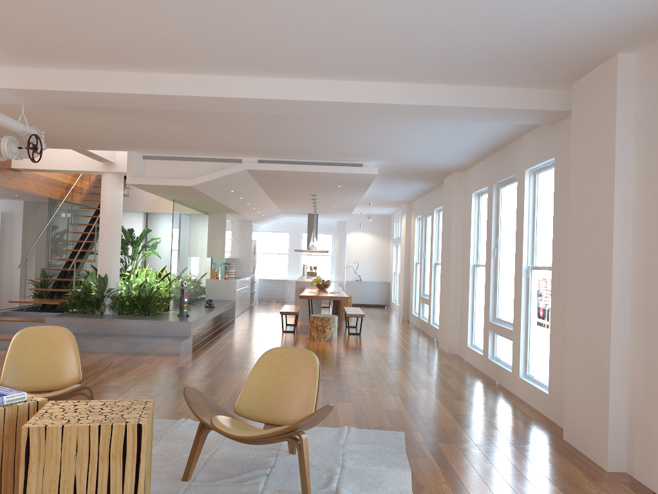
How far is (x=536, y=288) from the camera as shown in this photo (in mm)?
5666

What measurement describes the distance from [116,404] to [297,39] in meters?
2.53

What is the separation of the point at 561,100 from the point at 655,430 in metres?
2.61

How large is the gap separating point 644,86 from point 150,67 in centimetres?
357

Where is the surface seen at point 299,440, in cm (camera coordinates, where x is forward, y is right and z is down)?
(317, -16, 107)

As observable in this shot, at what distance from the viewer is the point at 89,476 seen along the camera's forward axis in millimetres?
2688

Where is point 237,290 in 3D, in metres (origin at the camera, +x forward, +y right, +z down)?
(12.80, -2.04, 0.98)

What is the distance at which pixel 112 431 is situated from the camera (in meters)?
2.72

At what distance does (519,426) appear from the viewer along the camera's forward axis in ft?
15.7

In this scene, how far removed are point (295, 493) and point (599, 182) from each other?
9.56 ft

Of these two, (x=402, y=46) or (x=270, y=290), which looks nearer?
(x=402, y=46)

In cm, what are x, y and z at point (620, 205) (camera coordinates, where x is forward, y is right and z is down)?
(382, 195, -28)

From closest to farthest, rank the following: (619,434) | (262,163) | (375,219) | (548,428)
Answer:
(619,434)
(548,428)
(262,163)
(375,219)

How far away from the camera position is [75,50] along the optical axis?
4.17 metres

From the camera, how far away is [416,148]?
6846mm

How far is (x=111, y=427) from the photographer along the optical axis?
2719mm

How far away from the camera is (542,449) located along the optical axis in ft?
13.7

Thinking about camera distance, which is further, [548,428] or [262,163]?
[262,163]

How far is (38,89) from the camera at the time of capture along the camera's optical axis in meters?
4.61

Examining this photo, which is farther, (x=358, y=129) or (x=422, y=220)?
(x=422, y=220)

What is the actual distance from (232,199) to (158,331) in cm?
287

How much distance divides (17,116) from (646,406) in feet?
20.4

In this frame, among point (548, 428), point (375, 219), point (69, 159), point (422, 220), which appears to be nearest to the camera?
point (548, 428)
